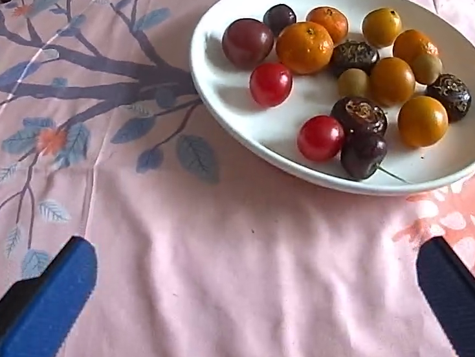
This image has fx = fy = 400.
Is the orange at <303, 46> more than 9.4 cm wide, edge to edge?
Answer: No.
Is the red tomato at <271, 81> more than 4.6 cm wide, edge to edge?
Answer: No.
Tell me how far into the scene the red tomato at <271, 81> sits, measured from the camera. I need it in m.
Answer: 0.275 m.
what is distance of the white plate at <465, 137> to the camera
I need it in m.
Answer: 0.273 m.
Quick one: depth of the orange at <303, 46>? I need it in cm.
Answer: 29.6 cm.
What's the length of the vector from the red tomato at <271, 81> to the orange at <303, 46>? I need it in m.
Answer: 0.044 m.
